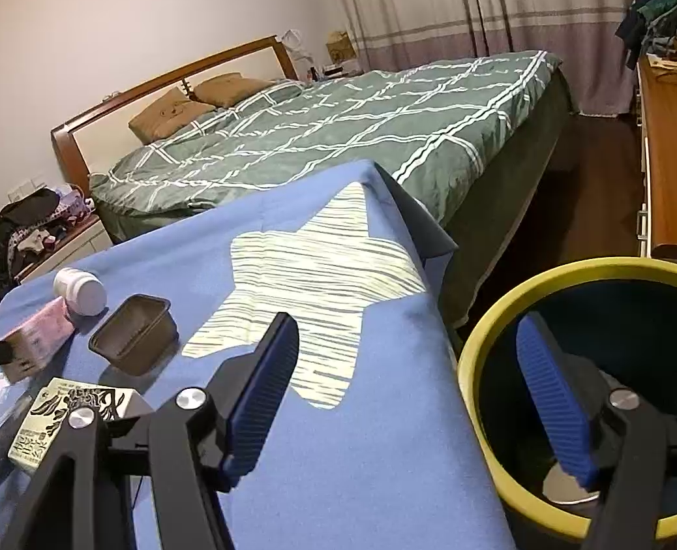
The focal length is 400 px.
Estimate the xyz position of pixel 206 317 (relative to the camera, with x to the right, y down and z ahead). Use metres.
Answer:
(-0.107, 0.036, 0.313)

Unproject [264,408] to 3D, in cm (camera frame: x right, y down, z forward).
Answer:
(-1.8, 3.2, 9.2)

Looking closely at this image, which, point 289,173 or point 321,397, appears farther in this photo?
point 289,173

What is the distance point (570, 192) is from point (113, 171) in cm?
250.4

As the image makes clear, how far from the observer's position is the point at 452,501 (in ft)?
0.474

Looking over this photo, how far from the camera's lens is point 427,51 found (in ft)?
9.031

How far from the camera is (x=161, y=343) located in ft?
0.958

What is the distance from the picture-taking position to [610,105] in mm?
2083

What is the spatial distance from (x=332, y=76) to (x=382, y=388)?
3483 millimetres

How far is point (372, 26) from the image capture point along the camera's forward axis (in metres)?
2.896

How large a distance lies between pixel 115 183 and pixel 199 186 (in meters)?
0.957

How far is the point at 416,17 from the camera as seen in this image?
2.640 meters

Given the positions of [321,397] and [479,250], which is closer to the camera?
[321,397]

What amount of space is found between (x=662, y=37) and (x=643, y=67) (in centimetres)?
31.9

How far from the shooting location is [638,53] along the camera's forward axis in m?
1.397

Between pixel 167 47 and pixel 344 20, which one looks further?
pixel 344 20

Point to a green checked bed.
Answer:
(346, 124)

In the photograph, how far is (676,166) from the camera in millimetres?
536
